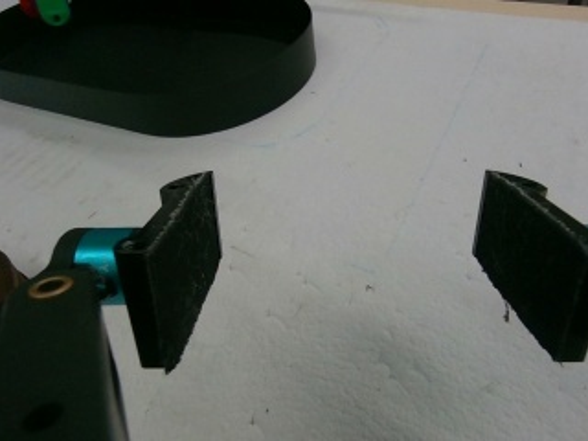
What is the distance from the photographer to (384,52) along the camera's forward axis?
10.98 inches

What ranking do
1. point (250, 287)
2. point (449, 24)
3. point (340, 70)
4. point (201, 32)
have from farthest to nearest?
1. point (201, 32)
2. point (449, 24)
3. point (340, 70)
4. point (250, 287)

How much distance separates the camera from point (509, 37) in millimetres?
267

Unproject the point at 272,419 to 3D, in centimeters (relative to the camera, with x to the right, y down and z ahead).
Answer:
(-0.7, 6.5, 13.0)

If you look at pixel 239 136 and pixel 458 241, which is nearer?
pixel 458 241

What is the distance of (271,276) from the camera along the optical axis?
0.168 m

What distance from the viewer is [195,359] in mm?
149

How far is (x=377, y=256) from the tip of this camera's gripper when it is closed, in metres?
0.058

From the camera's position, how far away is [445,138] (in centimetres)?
20.8

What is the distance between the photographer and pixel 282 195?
199mm

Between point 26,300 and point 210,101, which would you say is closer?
point 26,300

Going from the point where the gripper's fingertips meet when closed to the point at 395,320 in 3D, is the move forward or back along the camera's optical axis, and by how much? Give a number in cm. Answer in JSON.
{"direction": "forward", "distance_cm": 3.4}

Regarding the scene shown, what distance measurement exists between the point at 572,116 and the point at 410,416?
0.593ft

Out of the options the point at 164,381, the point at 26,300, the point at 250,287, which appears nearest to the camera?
the point at 26,300

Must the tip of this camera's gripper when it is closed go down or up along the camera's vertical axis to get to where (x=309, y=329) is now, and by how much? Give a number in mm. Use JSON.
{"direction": "down", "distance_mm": 34}

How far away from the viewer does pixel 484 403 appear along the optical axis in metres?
0.122

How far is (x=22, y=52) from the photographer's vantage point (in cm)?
37.2

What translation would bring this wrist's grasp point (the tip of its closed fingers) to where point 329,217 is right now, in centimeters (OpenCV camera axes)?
(0.2, -0.8, 7.2)

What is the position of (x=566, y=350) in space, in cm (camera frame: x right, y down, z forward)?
(5.3, 2.5, 7.4)

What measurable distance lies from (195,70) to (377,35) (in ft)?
0.456

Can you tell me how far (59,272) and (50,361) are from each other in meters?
0.023

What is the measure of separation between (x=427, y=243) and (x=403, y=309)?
3.4 cm

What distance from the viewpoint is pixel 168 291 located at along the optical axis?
77mm

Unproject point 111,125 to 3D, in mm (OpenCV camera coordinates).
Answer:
(-119, -62, 266)

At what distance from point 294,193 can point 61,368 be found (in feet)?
0.499

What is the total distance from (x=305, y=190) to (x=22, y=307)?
0.479 feet
